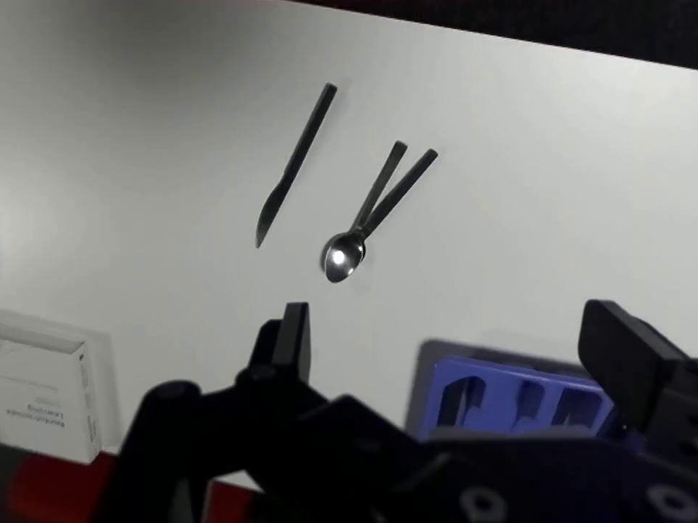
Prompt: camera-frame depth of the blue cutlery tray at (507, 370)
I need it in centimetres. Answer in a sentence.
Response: In this image, the depth of the blue cutlery tray at (507, 370) is roughly 60.8 cm.

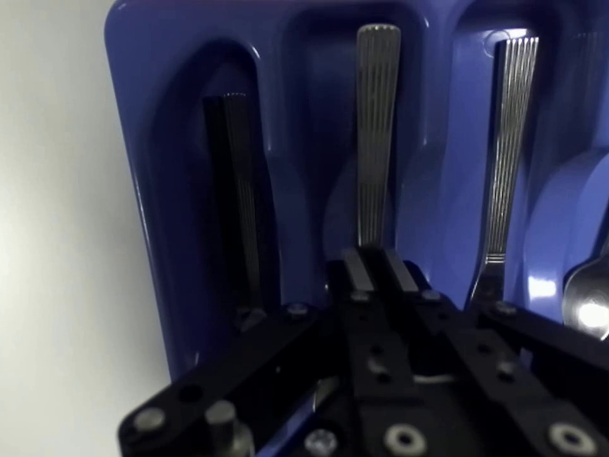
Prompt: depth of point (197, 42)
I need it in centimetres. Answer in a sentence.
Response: In this image, the depth of point (197, 42) is roughly 19.7 cm.

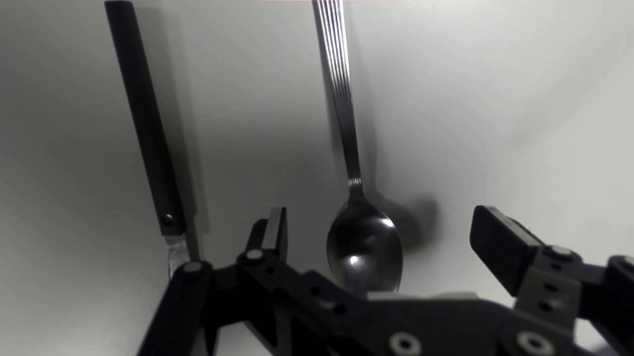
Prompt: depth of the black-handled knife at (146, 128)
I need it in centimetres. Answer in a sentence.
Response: In this image, the depth of the black-handled knife at (146, 128) is roughly 17.6 cm.

